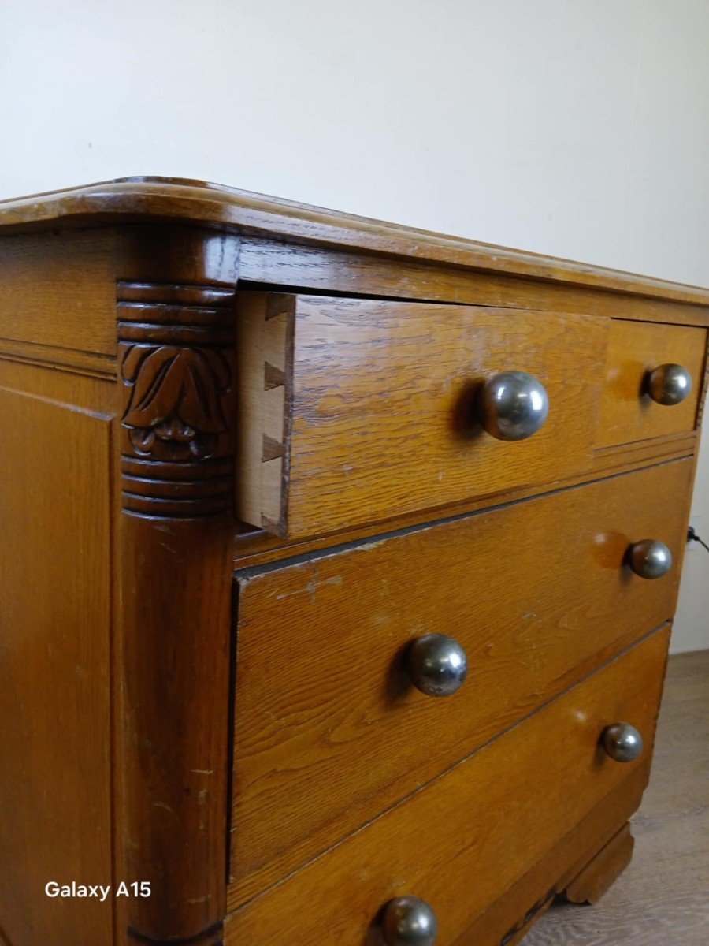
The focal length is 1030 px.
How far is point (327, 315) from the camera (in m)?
0.617
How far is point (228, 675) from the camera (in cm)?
67.0
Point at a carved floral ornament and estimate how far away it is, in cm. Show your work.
Location: (175, 400)
Opposite edges: (172, 345), (178, 460)
Apparent size = sqrt((178 - 172)**2 + (460 - 345)**2) = 115 px
Real size ~ 6.9 cm
Distance = focal length * real size / apparent size = 1030 * 6.9 / 115 = 61.8 cm
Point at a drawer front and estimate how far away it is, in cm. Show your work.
Location: (398, 596)
Opposite edges: (235, 781), (689, 478)
Apparent size = sqrt((689 - 235)**2 + (781 - 478)**2) = 546 px
Real size ~ 43.3 cm
Distance = focal length * real size / apparent size = 1030 * 43.3 / 546 = 81.7 cm
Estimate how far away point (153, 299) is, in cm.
60.1
